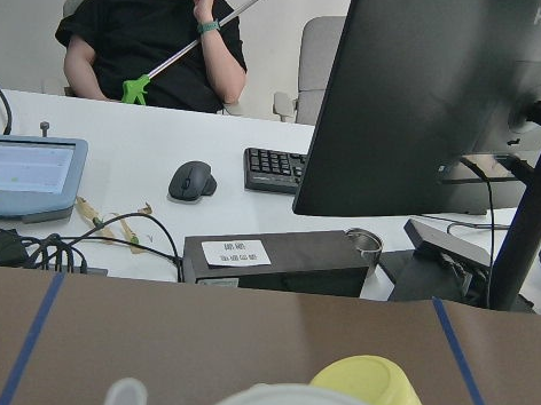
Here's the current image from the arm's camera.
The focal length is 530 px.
Query: What's the straight distance from the keyboard at x=269, y=171 over to the monitor at x=455, y=41?
Result: 471mm
Query: Give me the depth of the monitor at x=455, y=41.
Result: 553mm
Query: If I'm looking through this camera, how far away is the mouse at x=193, y=181?
Result: 876mm
Query: Looking at the picture, what's the actual width of the mouse at x=193, y=181?
Result: 74mm
